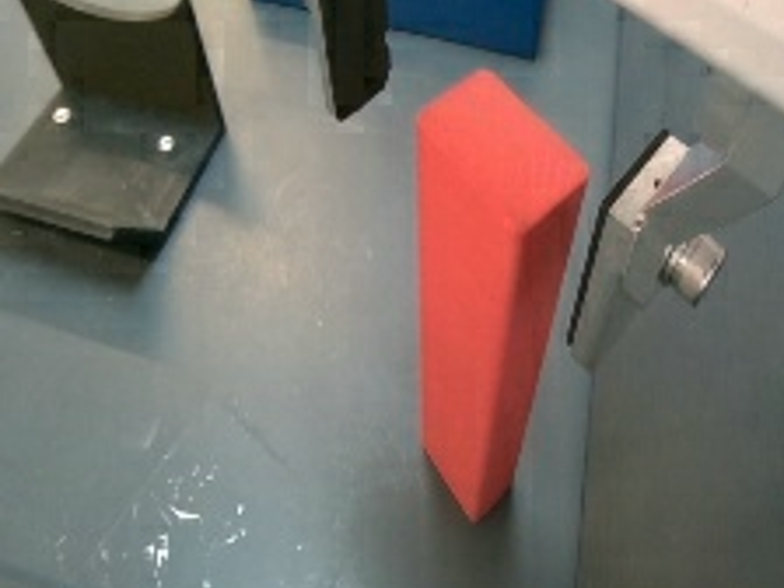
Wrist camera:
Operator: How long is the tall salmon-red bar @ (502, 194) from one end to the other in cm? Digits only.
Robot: 13.7
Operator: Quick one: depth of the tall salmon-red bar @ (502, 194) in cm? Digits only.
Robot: 13.0
